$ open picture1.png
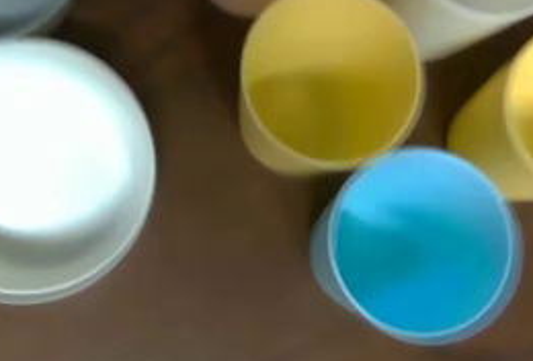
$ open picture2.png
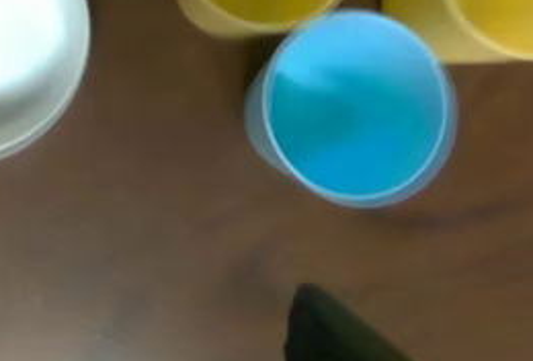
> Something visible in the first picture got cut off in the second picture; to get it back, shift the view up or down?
up
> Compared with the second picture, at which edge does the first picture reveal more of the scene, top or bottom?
top
